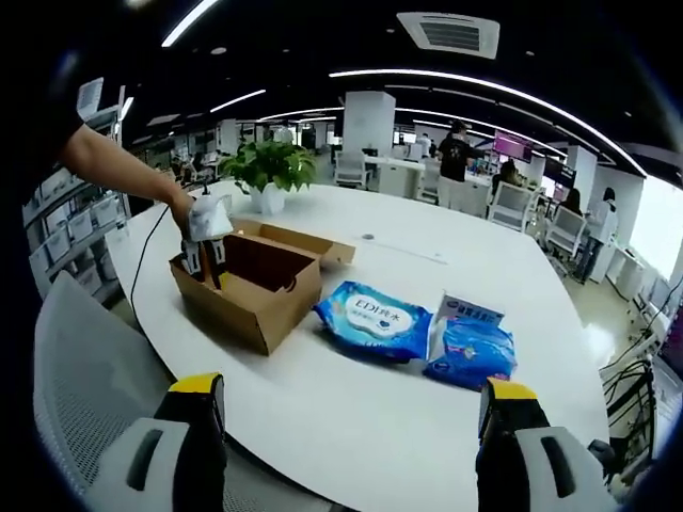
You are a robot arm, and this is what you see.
**Question:** In the camera's image, would moving the white strip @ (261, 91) straight to the left head it toward the blue wet-wipe pack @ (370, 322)?
**Answer:** no

**Question:** Suppose each object is pasted where the other one was. Is the white strip now to the right or left of the blue wet-wipe pack?
**Answer:** right

**Question:** If the image is read out row by row starting from the top, is the potted plant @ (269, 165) reached before the blue wet-wipe pack?
**Answer:** yes

**Question:** Using a camera frame where z increases straight out from the lens, is the z value of the white strip larger than that of the blue wet-wipe pack?
**Answer:** yes

**Question:** If a depth map placed the white strip at the distance where the potted plant really is, would the mapped distance for the white strip be too low or too high?
**Answer:** too low

